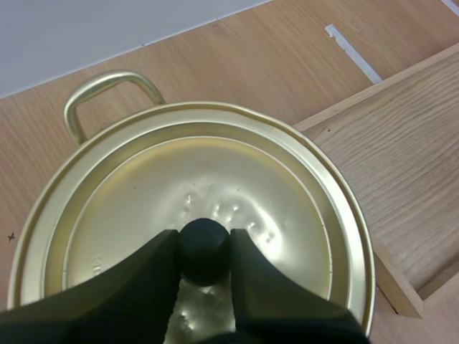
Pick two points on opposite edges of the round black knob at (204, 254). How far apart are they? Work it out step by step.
True span ≈ 2.8 cm
Opposite edges: (204, 218), (204, 285)
Apparent span = 285 - 218 = 67 px
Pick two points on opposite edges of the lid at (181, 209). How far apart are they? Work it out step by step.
True span ≈ 16.5 cm
Opposite edges: (38, 199), (364, 223)
Apparent span = √((364 - 38)² + (223 - 199)²) = 327 px
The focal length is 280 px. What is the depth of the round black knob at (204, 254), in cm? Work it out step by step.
Depth = focal length × true span / apparent span = 280 × 2.8 / 67 = 11.7 cm
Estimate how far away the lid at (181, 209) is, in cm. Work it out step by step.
Depth = focal length × true span / apparent span = 280 × 16.5 / 327 = 14.1 cm
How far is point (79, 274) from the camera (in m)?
0.131
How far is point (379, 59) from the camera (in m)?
0.291
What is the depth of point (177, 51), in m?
0.268
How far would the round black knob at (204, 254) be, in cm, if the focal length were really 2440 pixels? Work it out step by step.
Depth = focal length × true span / apparent span = 2440 × 2.8 / 67 = 102.0 cm
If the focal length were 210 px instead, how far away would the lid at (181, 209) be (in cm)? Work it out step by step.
Depth = focal length × true span / apparent span = 210 × 16.5 / 327 = 10.6 cm
